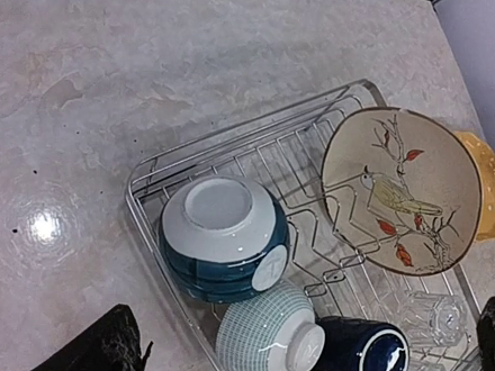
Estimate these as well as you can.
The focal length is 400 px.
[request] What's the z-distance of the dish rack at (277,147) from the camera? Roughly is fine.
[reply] About 0.49 m.
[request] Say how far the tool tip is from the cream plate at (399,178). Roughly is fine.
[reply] About 0.35 m.
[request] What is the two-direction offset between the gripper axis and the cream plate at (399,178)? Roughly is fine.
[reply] Right by 0.11 m; down by 0.15 m.
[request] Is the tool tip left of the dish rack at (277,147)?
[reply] No.
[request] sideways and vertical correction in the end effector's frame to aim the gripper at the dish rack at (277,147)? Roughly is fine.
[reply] Left by 0.03 m; down by 0.15 m.
